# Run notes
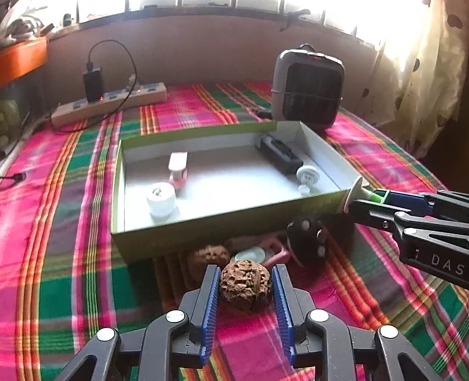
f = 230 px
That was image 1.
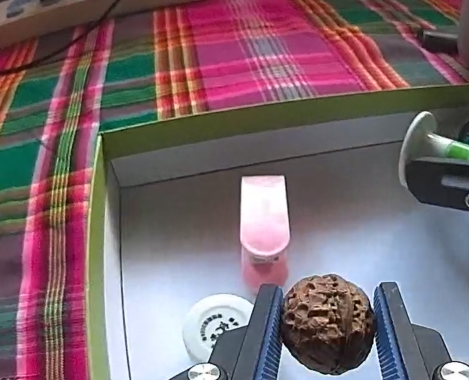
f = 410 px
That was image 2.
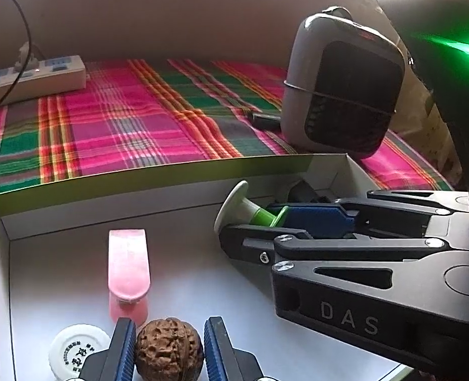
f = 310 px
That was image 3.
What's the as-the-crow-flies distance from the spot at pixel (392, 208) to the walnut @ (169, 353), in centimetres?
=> 12.6 centimeters
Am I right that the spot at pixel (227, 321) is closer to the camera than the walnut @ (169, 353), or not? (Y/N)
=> N
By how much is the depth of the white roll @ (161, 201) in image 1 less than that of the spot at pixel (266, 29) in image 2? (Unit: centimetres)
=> 10.9 centimeters
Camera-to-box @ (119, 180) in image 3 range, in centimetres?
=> 15.4 centimeters
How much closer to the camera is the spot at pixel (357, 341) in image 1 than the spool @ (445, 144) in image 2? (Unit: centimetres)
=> 8.6 centimeters
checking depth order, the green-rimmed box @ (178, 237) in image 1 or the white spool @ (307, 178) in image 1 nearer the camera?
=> the green-rimmed box
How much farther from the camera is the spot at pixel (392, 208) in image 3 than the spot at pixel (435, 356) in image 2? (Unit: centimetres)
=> 6.9 centimeters
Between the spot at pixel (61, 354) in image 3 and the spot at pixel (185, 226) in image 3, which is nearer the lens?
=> the spot at pixel (61, 354) in image 3
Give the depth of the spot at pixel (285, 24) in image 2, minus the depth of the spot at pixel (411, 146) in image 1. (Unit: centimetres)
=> -39.8 centimeters
